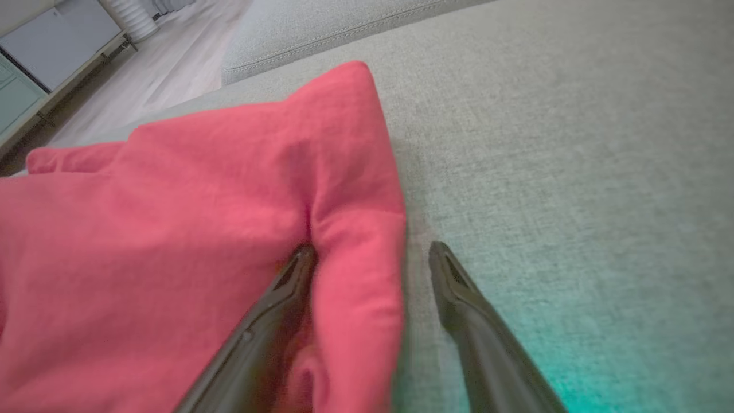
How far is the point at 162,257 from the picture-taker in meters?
0.09

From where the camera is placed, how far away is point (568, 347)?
0.07 meters

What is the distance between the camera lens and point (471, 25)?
0.641 ft

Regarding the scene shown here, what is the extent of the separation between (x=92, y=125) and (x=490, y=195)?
7.017 feet

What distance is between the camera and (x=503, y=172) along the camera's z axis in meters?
0.11

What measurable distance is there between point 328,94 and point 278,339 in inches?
3.30

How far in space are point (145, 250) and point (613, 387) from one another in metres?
0.14

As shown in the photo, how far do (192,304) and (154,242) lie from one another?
0.02m

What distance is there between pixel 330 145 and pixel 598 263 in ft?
0.30

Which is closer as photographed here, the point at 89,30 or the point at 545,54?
the point at 545,54

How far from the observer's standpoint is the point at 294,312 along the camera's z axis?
8.2 centimetres

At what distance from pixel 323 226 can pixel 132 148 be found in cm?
8.8

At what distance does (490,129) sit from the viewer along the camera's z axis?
0.12 meters

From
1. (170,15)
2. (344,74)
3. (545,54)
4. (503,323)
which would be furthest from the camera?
(170,15)

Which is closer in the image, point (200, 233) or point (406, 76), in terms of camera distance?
point (200, 233)

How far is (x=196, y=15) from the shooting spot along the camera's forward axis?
7.490 feet

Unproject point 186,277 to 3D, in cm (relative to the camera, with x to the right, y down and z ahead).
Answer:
(-5.5, 1.4, 8.5)

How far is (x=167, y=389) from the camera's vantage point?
0.08m

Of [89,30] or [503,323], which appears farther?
[89,30]

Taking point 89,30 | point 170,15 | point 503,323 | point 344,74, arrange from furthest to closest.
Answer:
point 170,15 > point 89,30 > point 344,74 > point 503,323

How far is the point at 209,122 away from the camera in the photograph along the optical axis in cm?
10.6

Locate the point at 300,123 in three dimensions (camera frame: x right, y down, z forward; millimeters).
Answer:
(-23, -37, 98)

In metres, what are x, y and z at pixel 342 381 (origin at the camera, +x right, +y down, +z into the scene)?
(-0.006, 0.037, 0.069)
